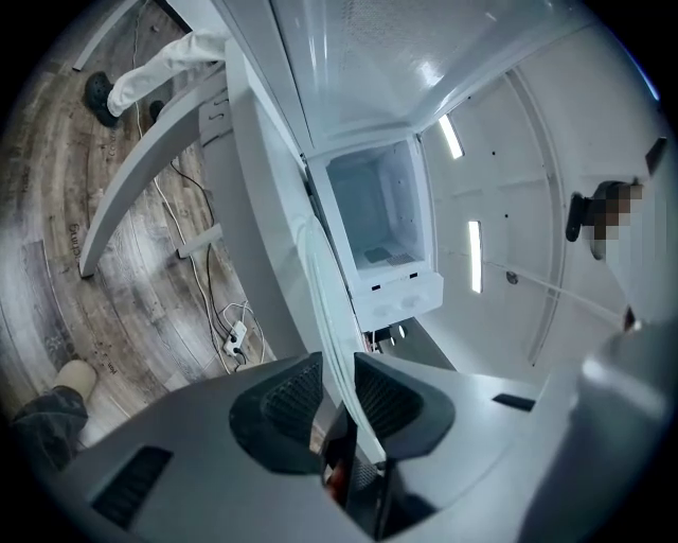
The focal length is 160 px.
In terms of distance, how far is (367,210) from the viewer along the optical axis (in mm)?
548

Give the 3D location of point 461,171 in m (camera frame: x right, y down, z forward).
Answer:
(2.525, -2.099, 2.438)

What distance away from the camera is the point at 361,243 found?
599 mm

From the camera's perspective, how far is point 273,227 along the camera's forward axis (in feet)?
0.340

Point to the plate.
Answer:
[324,309]

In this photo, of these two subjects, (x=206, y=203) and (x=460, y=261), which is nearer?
(x=206, y=203)

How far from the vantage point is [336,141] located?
8.64 inches

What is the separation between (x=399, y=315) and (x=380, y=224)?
34.3cm

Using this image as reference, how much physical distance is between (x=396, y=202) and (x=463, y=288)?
4186 millimetres

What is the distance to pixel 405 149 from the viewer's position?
270 mm

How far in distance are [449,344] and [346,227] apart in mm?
3543

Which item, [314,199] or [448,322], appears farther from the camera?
[448,322]

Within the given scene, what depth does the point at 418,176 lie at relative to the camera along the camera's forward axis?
0.933 ft

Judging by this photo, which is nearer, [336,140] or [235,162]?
[235,162]

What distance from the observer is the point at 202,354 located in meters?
0.594

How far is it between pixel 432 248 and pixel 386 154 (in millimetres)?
275

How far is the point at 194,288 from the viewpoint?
0.670 m

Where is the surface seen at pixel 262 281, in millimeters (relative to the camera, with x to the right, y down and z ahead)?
(-64, 6, 129)
